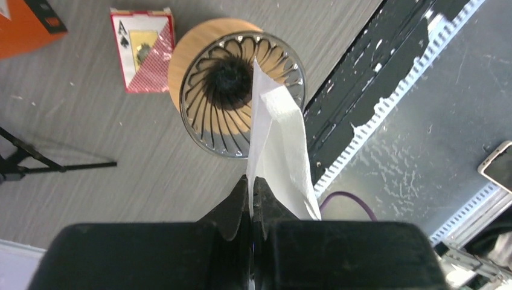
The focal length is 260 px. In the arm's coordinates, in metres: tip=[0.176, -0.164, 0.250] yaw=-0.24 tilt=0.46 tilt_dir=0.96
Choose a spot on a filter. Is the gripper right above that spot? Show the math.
Filter: at (279, 136)
Where the gripper would land: (229, 105)
Offset right in the image ≈ 0.015 m
Offset up in the image ≈ 0.026 m (measured parallel to the ground, though from here the point appears below the landing spot)
Image right, in the arm's axes = (cos(yaw), sin(yaw)) = (cos(-0.24), sin(-0.24)) = (0.971, -0.238)
Image up, in the arm's axes = (-sin(yaw), cos(yaw)) = (0.238, 0.971)
Move = offset right · image right + offset up · image up = 0.015 · (0.971, -0.238) + 0.026 · (0.238, 0.971) = (0.021, 0.022) m
Target = tip + move = (0.176, -0.164) + (0.021, 0.022) = (0.197, -0.142) m
Distance to move = √(0.021² + 0.022²) = 0.030 m
Lined up (within 0.02 m)? 0.030 ≥ 0.02, so no
